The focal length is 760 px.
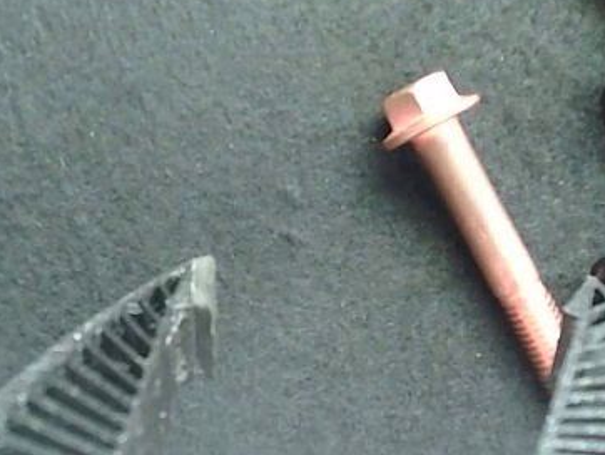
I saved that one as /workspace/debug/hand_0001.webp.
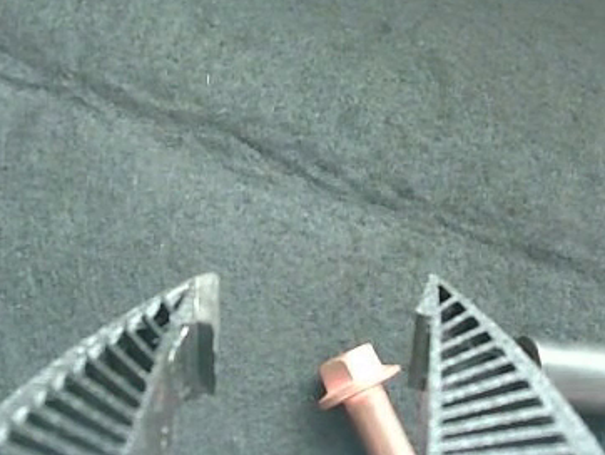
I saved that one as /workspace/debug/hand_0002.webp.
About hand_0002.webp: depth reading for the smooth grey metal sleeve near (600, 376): 0.188 m.
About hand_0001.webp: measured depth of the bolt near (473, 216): 0.152 m.
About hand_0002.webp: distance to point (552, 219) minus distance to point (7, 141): 0.032 m.
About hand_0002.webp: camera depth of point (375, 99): 0.228 m.
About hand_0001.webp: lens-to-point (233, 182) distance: 0.156 m.
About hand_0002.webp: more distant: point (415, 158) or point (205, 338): Point (415, 158).
